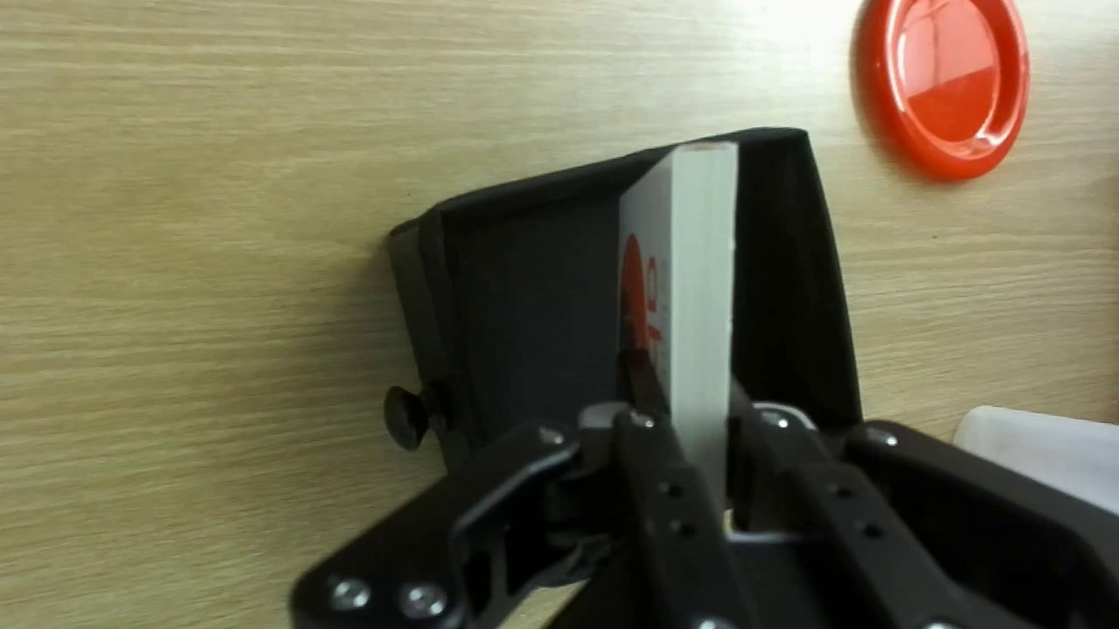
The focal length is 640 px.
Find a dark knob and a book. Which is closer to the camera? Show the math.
Dark knob: pixel (406, 413), depth ≈ 23.0 cm
Book: pixel (677, 203), depth ≈ 13.0 cm
Depths: 13.0 < 23.0
Closer: book
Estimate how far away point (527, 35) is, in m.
0.276
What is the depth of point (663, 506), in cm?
9.4
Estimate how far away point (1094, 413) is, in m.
0.468
